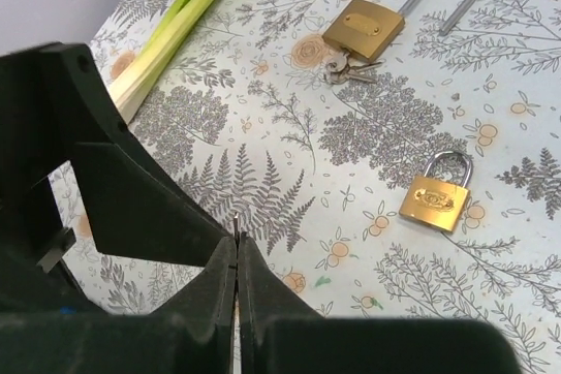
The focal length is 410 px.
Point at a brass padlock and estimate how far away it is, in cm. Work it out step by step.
Location: (433, 200)
Opposite edges: (416, 176), (465, 200)
Apparent size = √((465 − 416)² + (200 − 176)²) = 55 px
Physical size ≈ 3.5 cm
Depth = focal length × physical size / apparent size = 410 × 3.5 / 55 = 26.1 cm
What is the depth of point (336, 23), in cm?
36.4
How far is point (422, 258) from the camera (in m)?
0.273
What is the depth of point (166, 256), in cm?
19.6
